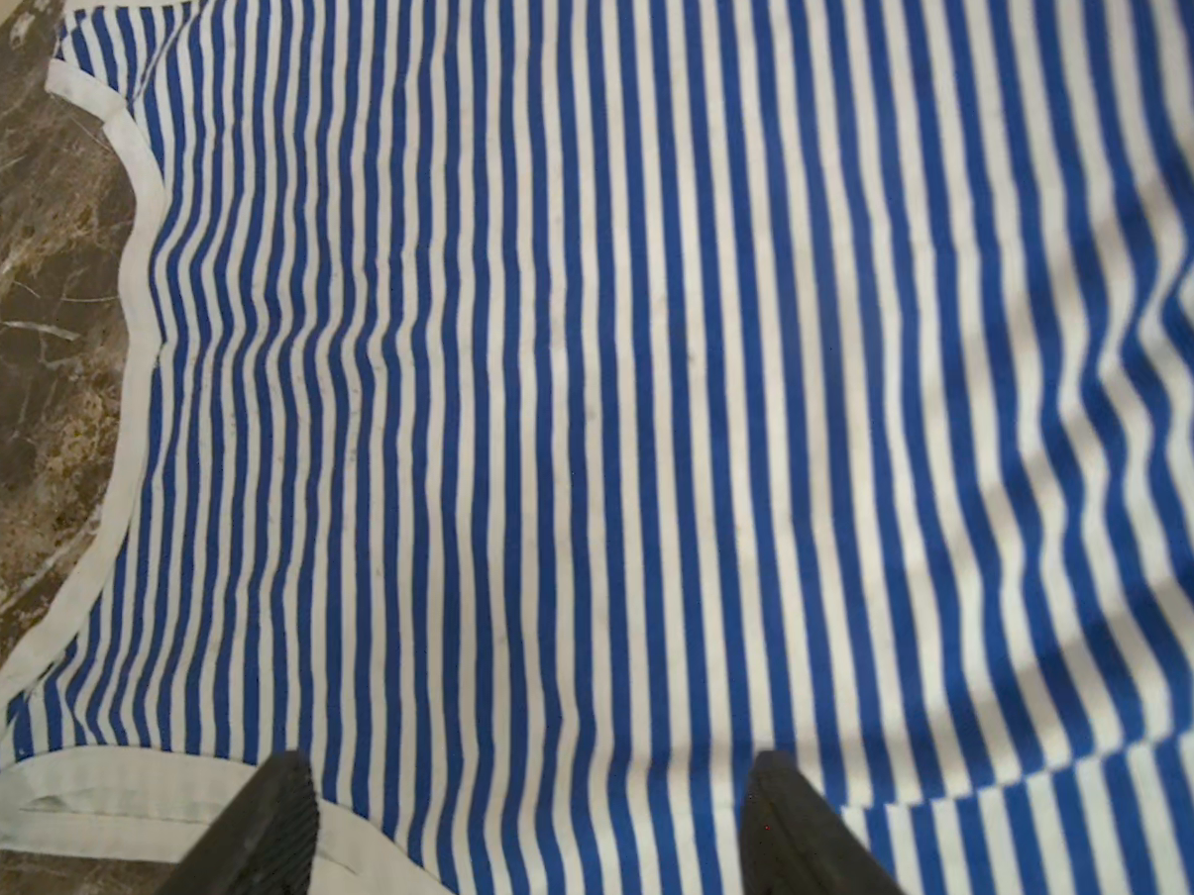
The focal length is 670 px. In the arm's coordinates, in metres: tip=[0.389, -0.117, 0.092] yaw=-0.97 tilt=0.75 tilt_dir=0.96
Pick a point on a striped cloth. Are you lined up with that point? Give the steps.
Striped cloth: pixel (808, 258)
Where the gripper would land if lowered straight down: (626, 688)
Offset right in the image ≈ 0.052 m
Offset up in the image ≈ 0.102 m
Image right, in the arm's axes = (cos(yaw), sin(yaw)) = (cos(-0.97), sin(-0.97)) = (0.565, -0.825)
Image up, in the arm's axes = (-sin(yaw), cos(yaw)) = (0.825, 0.565)
Move = offset right · image right + offset up · image up = 0.052 · (0.565, -0.825) + 0.102 · (0.825, 0.565) = (0.114, 0.015) m
Target = tip + move = (0.389, -0.117) + (0.114, 0.015) = (0.503, -0.102) m
Length of the move = √(0.114² + 0.015²) = 0.115 m
Lined up (within 0.02 m)? 0.115 ≥ 0.02, so no
